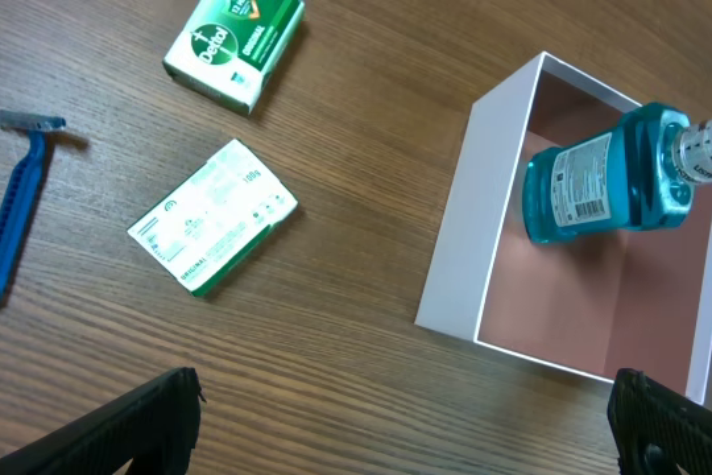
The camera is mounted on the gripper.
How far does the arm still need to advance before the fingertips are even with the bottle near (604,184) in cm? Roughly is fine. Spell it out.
Nineteen centimetres

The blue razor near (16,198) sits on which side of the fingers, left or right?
Left

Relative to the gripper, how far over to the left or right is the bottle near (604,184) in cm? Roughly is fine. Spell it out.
Thirteen centimetres right

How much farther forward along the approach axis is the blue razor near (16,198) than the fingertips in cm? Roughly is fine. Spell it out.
Sixteen centimetres

